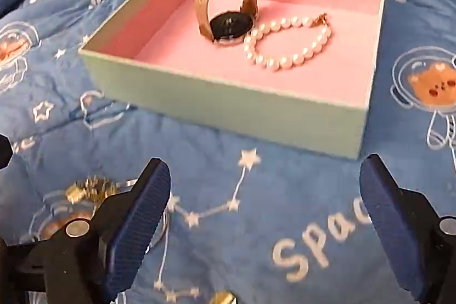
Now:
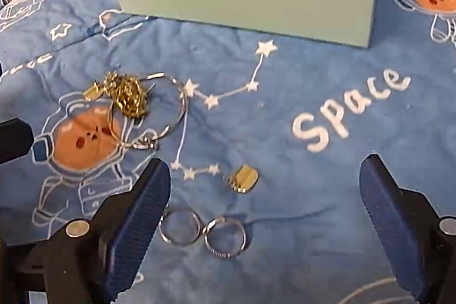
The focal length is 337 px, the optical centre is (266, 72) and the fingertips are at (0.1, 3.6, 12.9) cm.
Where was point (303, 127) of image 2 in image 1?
[283, 254]
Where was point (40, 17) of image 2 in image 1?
[23, 92]
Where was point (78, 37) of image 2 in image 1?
[61, 121]
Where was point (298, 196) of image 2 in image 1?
out of view
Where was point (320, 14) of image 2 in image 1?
[306, 130]
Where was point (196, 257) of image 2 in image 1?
out of view
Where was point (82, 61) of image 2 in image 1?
[64, 153]
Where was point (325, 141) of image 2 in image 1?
[304, 270]
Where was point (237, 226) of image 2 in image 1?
out of view
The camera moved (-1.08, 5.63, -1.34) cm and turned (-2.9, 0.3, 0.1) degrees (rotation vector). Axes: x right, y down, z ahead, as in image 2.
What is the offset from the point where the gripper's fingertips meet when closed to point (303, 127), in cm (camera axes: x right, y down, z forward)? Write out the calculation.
Match in image 1: (283, 254)
Lens distortion: too large to triangulate
Depth by eye ≈ 17.1 cm
Right of the camera = (x − centre x) × depth ÷ focal length = (303 − 266) × 17.1 ÷ 337 = 1.9 cm
Down from the camera = (y − centre y) × depth ÷ focal length = (127 − 72) × 17.1 ÷ 337 = 2.8 cm
Offset = (right, down, depth) − fingertips = (1.9, 2.8, 17.1) − (0.1, 3.6, 12.9) = (1.8, -0.8, 4.2) cm
Between the fingers? no
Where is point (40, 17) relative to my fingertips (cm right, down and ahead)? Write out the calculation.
Match in image 1: (23, 92)
Lens distortion: too large to triangulate
Depth by eye ≈ 26.2 cm
Right of the camera ≈ -21.1 cm
Down from the camera ≈ -5.1 cm
Offset = (right, down, depth) − fingertips = (-21.1, -5.1, 26.2) − (0.1, 3.6, 12.9) = (-21.2, -8.7, 13.3) cm
Between the fingers? no
